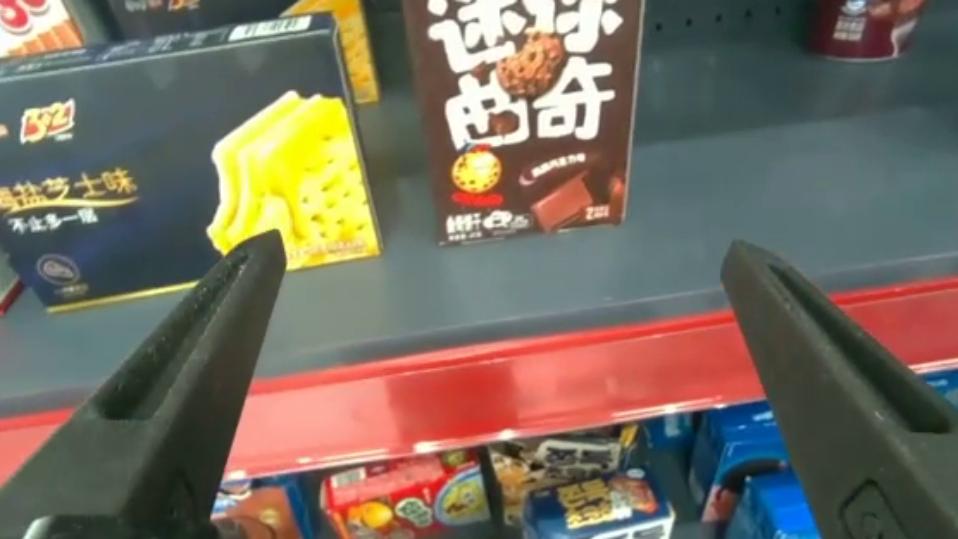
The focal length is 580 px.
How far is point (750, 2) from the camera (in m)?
0.452
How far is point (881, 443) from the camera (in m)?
0.078
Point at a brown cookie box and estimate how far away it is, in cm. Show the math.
Position in the image: (529, 99)
Opposite edges: (421, 107), (634, 107)
Apparent size = 634 - 421 = 213 px
Real size ≈ 9.1 cm
Distance from the camera = focal length · real size / apparent size = 580 · 9.1 / 213 = 24.8 cm
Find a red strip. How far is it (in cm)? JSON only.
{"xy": [509, 393], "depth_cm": 23.4}
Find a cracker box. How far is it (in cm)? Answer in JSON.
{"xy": [149, 161], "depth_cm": 23.4}
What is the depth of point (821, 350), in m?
0.091
